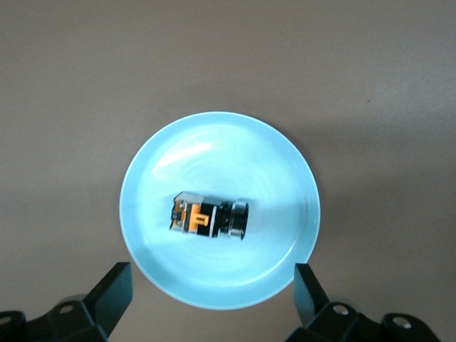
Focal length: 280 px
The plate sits 27.0 centimetres from the camera.
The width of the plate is 18.5 centimetres.
